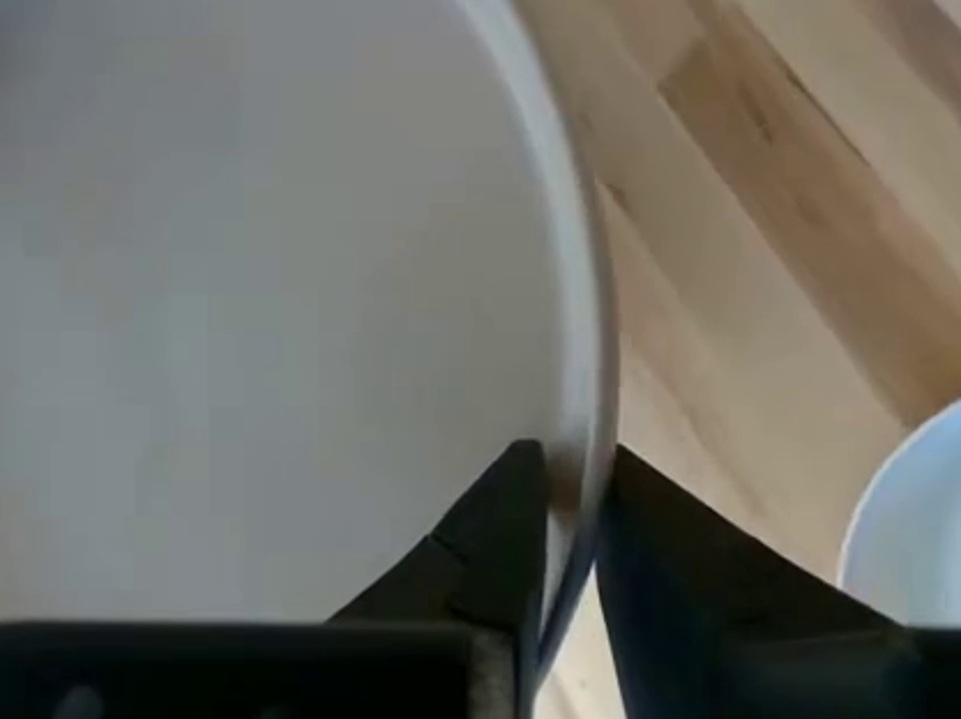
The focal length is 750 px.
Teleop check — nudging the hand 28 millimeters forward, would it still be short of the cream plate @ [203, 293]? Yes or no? Yes
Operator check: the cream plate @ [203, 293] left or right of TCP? left
